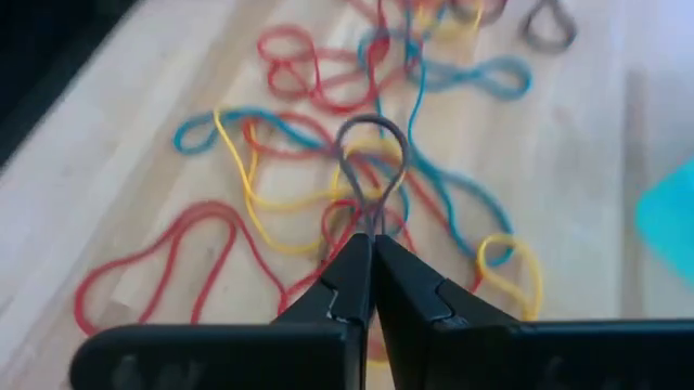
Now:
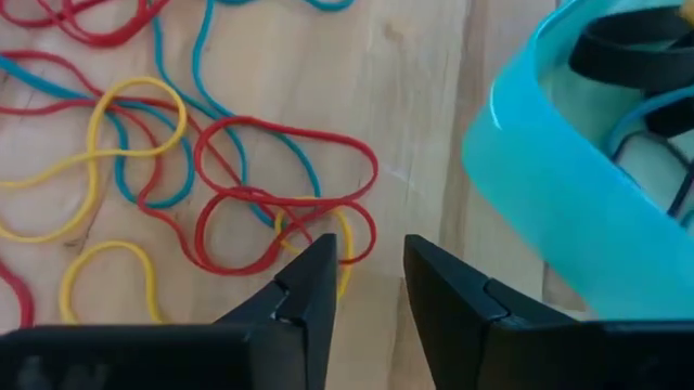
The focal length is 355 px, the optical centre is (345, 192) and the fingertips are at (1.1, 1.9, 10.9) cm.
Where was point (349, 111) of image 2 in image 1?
[529, 176]
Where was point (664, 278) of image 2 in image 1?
out of view
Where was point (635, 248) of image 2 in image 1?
out of view
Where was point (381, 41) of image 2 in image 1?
[551, 126]
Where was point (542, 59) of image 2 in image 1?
out of view
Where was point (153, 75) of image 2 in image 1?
[376, 137]
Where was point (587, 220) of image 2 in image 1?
out of view
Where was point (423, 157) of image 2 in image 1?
[598, 220]
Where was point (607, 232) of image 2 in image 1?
out of view
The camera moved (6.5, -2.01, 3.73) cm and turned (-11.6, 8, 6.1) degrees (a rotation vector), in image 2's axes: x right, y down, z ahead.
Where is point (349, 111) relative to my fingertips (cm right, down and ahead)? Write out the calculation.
Same point in image 1: (529, 176)
Lens distortion: small
With the camera's turn undone = (529, 176) rotated by (11.6, -8, -6.1) degrees = (469, 89)
Disparity in x = 469 - 349 = 120 px
Pixels from centre = 469 - 345 = 124 px
Depth = (focal length × move right - pixels from centre × move ahead) / disparity = (355 × 6.5 - 124 × 3.73) / 120 = (2307.5 - 462.52) / 120 = 1844.98 / 120 = 15.4 cm
Right of the camera = (x - centre x) × depth / focal length = (349 - 345) × 15.4 / 355 = 0.2 cm
Down from the camera = (y - centre y) × depth / focal length = (111 - 192) × 15.4 / 355 = -3.5 cm
Offset = (right, down, depth) - fingertips = (0.2, -3.5, 15.4) - (1.1, 1.9, 10.9) = (-0.9, -5.4, 4.5) cm
If I closed now, would that point be between the fingertips? no
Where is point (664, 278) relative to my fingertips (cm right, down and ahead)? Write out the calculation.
Same point in image 1: out of view, so can't triangulate
Depth ≈ 9.6 cm
Right of the camera = (x - centre x) × depth / focal length = (664 - 345) × 9.6 / 355 = 8.6 cm
Down from the camera = (y - centre y) × depth / focal length = (278 - 192) × 9.6 / 355 = 2.3 cm
Offset = (right, down, depth) - fingertips = (8.6, 2.3, 9.6) - (1.1, 1.9, 10.9) = (7.5, 0.4, -1.3) cm
If I closed now, would that point be between the fingertips? no
